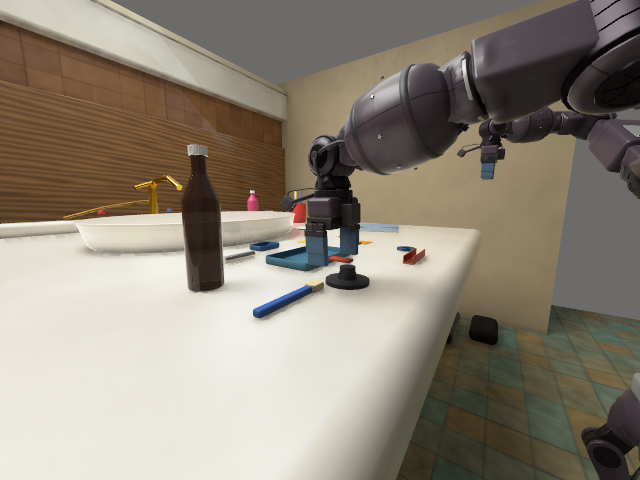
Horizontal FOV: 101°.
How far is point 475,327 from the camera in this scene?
1.926 meters

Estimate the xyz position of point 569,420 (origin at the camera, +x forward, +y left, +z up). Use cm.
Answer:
(122.6, -116.8, -84.5)

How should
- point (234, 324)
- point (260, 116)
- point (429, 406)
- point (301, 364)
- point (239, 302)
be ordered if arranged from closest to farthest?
1. point (301, 364)
2. point (234, 324)
3. point (239, 302)
4. point (429, 406)
5. point (260, 116)

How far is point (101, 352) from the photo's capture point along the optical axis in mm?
290

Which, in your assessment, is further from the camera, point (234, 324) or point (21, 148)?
point (21, 148)

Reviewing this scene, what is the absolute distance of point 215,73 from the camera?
2301 mm

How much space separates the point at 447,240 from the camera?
1.093m

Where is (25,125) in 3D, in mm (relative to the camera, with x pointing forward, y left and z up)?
(1442, 1621, 630)

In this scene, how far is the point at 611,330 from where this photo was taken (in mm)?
2075

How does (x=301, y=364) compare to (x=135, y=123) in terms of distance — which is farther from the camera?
(x=135, y=123)

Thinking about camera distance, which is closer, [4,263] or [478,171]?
[4,263]

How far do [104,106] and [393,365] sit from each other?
230.3 cm

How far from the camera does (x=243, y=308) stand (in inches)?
16.05

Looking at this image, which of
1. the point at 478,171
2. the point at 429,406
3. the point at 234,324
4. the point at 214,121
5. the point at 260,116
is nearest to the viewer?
the point at 234,324

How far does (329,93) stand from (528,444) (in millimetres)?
3008

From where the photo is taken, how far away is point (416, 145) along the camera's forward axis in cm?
32.5

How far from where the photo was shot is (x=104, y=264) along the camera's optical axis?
0.672 metres

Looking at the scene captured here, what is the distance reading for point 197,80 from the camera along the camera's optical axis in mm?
2174

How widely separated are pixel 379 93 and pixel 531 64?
0.493 feet

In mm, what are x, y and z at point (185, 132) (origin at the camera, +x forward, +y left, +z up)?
(2166, 1112, 889)

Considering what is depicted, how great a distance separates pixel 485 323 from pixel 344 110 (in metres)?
2.305

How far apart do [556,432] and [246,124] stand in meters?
3.153

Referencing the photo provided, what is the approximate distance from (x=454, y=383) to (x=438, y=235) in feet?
2.879
